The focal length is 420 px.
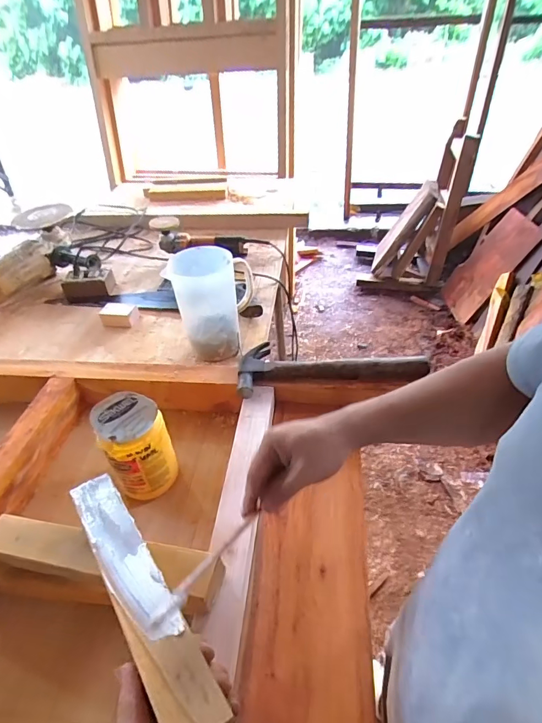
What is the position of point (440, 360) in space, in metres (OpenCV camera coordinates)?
(0.843, -0.004, 2.070)

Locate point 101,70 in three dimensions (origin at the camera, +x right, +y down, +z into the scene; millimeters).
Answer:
(-844, -1445, 2065)

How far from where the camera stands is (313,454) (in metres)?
0.43

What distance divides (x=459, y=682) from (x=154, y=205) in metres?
1.64

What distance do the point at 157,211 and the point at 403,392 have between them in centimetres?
138.7

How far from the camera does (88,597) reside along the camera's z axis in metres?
0.55

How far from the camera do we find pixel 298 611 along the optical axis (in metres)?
0.50

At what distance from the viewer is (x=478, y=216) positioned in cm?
248.6

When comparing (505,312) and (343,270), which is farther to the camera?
(343,270)

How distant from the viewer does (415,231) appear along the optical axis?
2485 millimetres

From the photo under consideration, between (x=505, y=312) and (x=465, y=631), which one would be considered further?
(x=505, y=312)

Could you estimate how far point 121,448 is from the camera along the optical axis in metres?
0.57

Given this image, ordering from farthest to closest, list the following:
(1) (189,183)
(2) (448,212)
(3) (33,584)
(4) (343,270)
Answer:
(4) (343,270)
(2) (448,212)
(1) (189,183)
(3) (33,584)

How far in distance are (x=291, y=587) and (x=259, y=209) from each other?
141.9 centimetres

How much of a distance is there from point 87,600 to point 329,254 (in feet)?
8.62

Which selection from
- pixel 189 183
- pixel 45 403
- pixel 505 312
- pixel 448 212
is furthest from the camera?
pixel 448 212

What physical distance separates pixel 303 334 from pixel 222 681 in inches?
79.23

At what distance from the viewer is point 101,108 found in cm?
201.9

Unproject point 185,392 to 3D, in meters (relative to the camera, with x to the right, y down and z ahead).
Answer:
(-0.157, 0.056, 0.768)

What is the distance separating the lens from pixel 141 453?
58.8 centimetres

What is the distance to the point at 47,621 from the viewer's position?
527mm

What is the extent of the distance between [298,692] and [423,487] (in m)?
1.24

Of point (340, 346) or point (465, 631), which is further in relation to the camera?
point (340, 346)
